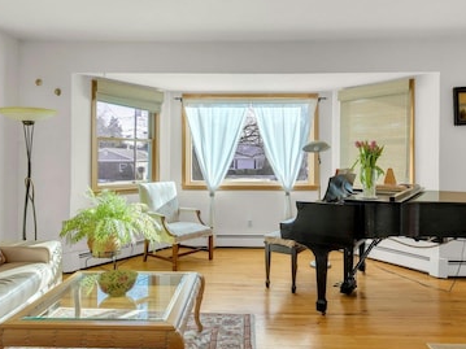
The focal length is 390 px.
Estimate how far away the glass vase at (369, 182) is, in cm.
341.2
